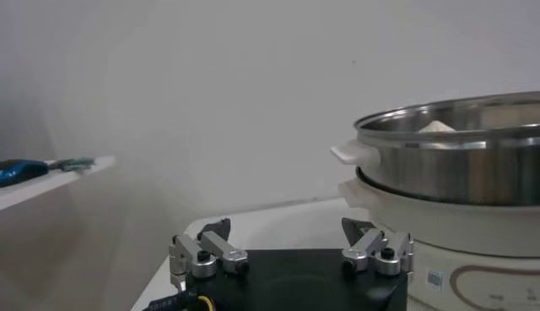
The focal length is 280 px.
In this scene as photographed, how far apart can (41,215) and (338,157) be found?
830mm

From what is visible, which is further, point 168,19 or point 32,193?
point 168,19

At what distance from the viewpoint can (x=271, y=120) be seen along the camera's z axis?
2.213 ft

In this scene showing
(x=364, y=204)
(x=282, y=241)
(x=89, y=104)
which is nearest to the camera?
(x=364, y=204)

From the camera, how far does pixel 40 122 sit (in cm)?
68.8

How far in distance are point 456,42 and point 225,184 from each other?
64.1 centimetres

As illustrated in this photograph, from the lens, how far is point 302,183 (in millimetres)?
707

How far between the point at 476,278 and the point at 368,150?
16.7cm

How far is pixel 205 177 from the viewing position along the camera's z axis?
71.2cm

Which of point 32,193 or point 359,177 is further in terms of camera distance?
point 32,193

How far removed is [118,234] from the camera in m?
0.756

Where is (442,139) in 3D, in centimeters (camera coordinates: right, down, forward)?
(16.1, -1.8, 26.0)

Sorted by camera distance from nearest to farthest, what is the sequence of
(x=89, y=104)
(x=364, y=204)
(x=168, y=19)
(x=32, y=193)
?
1. (x=364, y=204)
2. (x=32, y=193)
3. (x=168, y=19)
4. (x=89, y=104)

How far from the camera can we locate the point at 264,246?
1.759 feet

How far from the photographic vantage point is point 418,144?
0.278 meters

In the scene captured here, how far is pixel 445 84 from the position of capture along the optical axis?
0.650 metres

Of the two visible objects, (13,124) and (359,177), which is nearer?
(359,177)

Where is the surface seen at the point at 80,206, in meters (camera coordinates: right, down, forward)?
(-0.517, 0.130, 0.738)

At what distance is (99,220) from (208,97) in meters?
0.456

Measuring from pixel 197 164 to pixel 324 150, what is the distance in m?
0.323

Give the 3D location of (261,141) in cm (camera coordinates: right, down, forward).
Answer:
(-2.9, -4.1, 68.7)

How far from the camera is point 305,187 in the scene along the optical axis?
2.327 ft

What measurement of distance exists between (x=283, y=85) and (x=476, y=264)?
504 millimetres
